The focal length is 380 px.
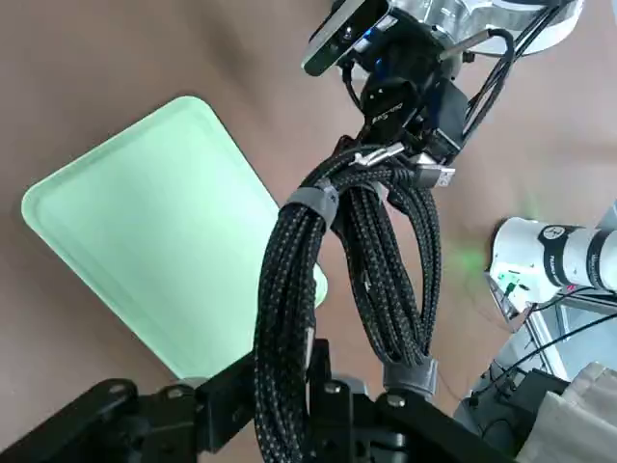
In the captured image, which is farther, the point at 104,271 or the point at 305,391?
the point at 104,271

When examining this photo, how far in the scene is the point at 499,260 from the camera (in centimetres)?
84.0

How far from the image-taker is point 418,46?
12.62 inches

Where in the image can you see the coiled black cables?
(281, 309)

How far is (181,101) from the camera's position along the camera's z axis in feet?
1.675

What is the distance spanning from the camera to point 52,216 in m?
0.455

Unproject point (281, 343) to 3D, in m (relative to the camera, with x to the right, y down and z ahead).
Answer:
(-0.010, 0.038, 0.133)

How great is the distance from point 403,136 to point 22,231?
17.68 inches

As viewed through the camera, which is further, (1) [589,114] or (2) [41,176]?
(1) [589,114]

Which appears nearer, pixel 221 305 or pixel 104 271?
pixel 104 271

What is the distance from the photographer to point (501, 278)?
85.6 centimetres

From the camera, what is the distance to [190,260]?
53.4cm

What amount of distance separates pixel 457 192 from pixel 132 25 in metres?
0.635

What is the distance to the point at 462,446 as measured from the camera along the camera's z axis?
84 mm

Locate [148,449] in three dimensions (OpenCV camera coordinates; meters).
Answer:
(-0.036, 0.048, 0.083)

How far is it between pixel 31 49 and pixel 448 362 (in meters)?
0.876

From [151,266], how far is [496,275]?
73.7 cm

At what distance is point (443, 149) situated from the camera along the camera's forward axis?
1.015ft
